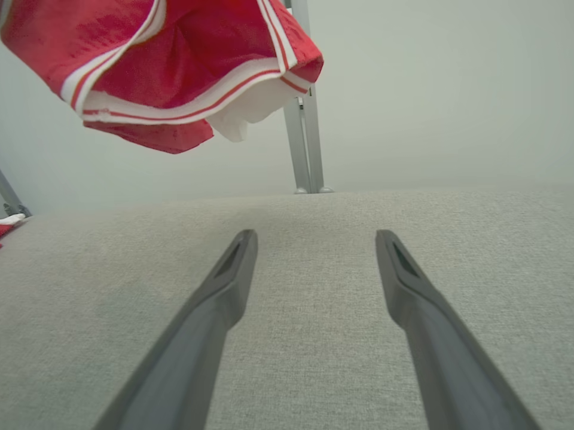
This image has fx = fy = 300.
Give me the depth of the surface at (331, 182). (Unit: centimetres)
Answer: 75.6 cm
Give me the depth of the surface at (310, 259). (Unit: centimetres)
Answer: 31.1 cm
Give me the depth of the surface at (338, 329). (Unit: centimetres)
Answer: 23.5 cm
Give me the depth of the surface at (63, 157). (Unit: centimetres)
Answer: 88.4 cm
Give me the depth of the surface at (8, 193). (Unit: centimetres)
Answer: 97.6 cm
Give me the depth of the surface at (545, 106). (Unit: centimetres)
Answer: 56.2 cm
Camera-to-surface at (363, 74) range in centimetres?
Answer: 61.0 cm
